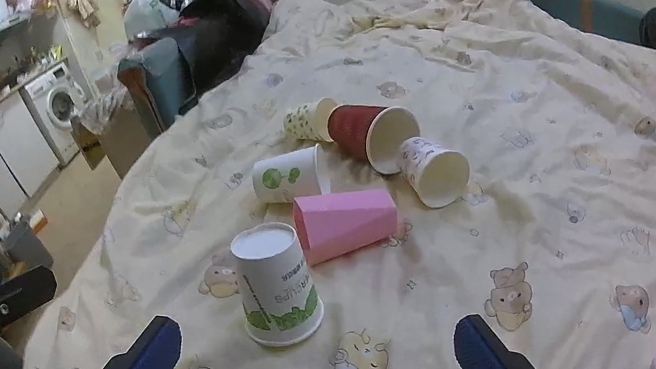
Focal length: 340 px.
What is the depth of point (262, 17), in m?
1.13
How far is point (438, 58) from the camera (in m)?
0.71
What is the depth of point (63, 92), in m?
2.12
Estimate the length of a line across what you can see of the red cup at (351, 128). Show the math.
Real size: about 6.7 cm
Opposite edges: (344, 152), (359, 105)
Size in the image = sqrt((359 - 344)^2 + (152 - 105)^2) = 49 px
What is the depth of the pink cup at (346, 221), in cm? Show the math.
Real size: about 5.7 cm
Opposite edges: (337, 193), (356, 249)
Size in the image = sqrt((356 - 337)^2 + (249 - 193)^2) = 59 px
Depth = focal length * real size / size in the image = 340 * 5.7 / 59 = 32.8 cm
